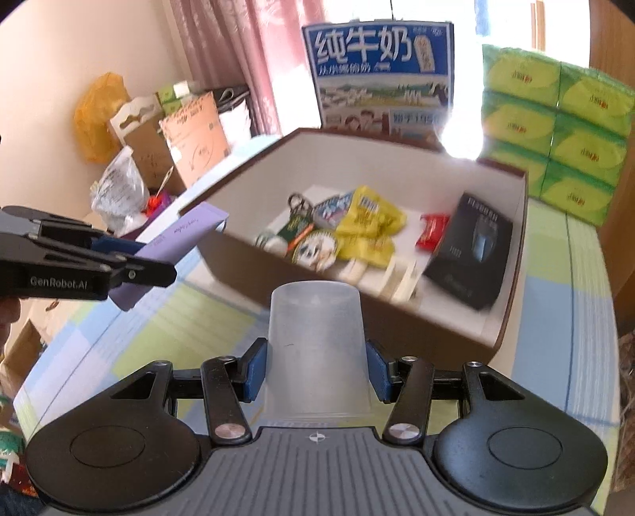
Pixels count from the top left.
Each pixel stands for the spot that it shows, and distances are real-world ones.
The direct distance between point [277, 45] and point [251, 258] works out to 152 centimeters.
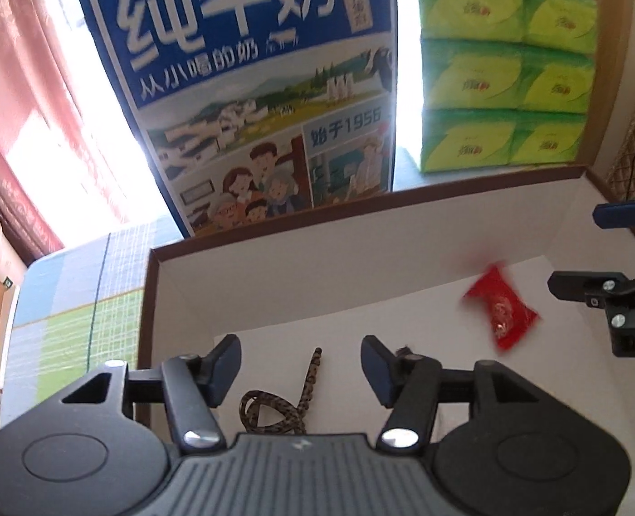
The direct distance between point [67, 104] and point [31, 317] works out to 93 centimeters.
